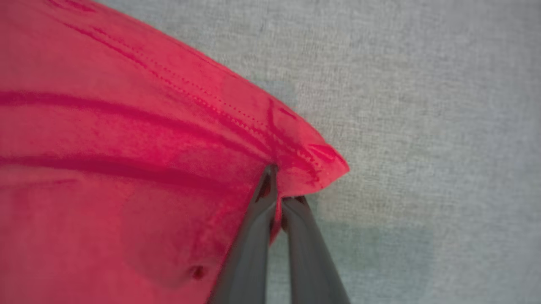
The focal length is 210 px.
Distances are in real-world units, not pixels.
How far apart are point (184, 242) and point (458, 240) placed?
14.4 cm

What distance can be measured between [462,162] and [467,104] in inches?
1.17

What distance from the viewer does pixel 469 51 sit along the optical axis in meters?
0.10

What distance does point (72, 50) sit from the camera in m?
0.09

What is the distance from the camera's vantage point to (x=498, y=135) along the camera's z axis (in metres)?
0.10

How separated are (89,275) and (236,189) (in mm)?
88

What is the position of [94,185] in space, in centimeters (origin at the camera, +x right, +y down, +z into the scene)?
(-8.7, 1.7, 10.1)

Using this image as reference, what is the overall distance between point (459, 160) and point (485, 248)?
2.14 inches

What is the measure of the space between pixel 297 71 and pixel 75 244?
5.58 inches

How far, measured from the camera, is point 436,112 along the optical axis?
100 millimetres

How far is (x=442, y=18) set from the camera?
9.9 cm

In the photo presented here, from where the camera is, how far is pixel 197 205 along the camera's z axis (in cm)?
10.2

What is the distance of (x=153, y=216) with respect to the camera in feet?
0.34

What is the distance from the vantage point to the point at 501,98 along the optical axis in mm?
101

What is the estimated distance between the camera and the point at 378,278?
107 millimetres

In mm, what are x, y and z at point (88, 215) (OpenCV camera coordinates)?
(-93, 33, 103)

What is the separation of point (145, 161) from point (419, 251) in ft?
0.48

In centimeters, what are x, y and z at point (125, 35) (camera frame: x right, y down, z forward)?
(-6.7, -5.4, 9.4)
